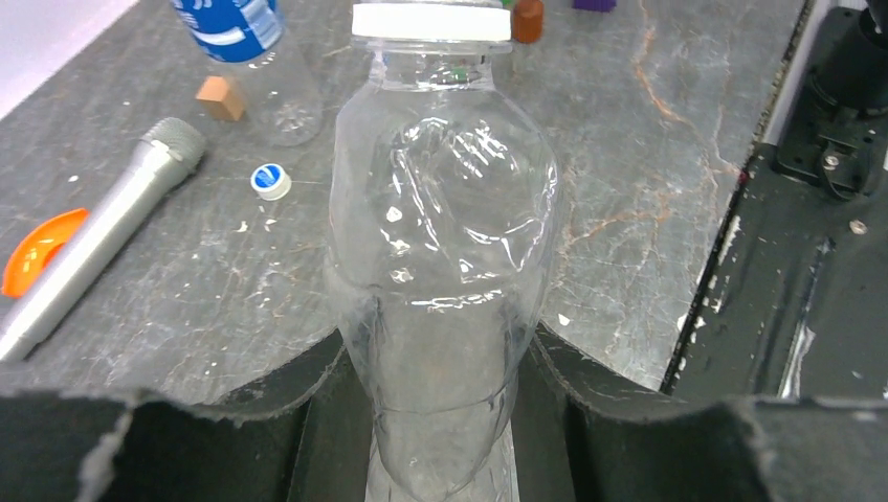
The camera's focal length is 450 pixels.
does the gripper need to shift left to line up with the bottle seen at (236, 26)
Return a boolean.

true

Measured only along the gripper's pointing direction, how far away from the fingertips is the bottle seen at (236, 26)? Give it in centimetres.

approximately 24.3 cm

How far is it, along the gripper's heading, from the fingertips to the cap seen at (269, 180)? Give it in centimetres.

approximately 21.8 cm

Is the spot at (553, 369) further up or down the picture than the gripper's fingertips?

down

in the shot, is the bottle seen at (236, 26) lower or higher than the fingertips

higher

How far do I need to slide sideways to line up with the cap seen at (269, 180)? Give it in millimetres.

left: 154 mm

